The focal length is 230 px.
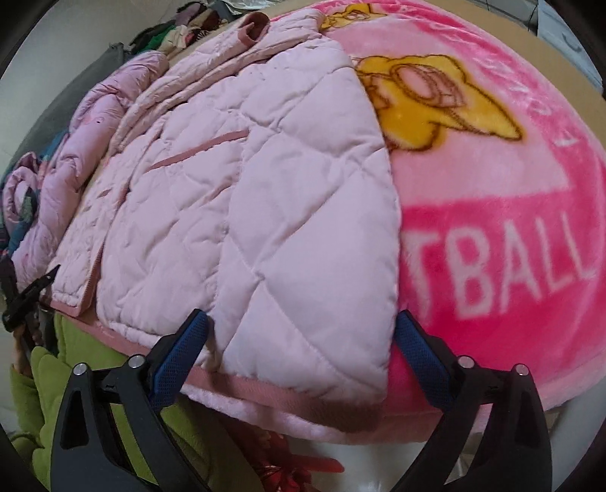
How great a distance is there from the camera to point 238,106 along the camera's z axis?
19.2cm

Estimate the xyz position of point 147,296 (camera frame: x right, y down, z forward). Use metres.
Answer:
(-0.106, 0.033, 0.133)

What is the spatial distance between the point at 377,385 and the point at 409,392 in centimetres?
2.2

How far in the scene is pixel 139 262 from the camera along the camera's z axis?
146mm

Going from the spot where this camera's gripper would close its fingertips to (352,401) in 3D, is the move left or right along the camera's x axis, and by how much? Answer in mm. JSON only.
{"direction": "right", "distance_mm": 21}

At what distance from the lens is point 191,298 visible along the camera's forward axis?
12.3cm

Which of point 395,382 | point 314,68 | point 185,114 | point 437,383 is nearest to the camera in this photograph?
point 437,383

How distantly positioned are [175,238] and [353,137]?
0.435ft

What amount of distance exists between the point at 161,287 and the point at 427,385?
15.6 cm

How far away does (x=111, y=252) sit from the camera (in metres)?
0.177

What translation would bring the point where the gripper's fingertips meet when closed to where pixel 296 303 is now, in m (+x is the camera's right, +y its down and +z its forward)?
(-0.003, -0.012, -0.026)

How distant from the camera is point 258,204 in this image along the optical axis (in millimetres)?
129

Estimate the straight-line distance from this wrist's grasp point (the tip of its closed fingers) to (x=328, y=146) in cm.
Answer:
10.1

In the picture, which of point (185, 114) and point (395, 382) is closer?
point (395, 382)

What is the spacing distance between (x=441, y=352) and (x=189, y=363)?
0.106 m

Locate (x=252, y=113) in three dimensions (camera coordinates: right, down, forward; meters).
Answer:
(-0.043, -0.119, 0.177)

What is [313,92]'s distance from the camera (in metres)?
0.157

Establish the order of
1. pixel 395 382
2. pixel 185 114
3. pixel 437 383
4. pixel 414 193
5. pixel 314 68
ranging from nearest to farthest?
pixel 437 383 → pixel 395 382 → pixel 414 193 → pixel 314 68 → pixel 185 114

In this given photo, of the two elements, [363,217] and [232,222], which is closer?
[363,217]

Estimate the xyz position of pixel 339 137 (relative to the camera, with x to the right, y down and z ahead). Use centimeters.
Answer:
(2.4, -7.1, 13.5)

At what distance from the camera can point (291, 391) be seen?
3.68 inches

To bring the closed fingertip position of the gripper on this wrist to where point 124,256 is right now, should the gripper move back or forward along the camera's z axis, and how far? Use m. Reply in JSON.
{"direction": "forward", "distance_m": 0.029}

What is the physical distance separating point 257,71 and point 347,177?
226 mm

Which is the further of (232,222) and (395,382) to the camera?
(232,222)

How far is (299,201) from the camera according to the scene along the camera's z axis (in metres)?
0.120

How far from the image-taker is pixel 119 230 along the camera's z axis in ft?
0.600

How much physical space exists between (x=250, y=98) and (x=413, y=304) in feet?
0.726
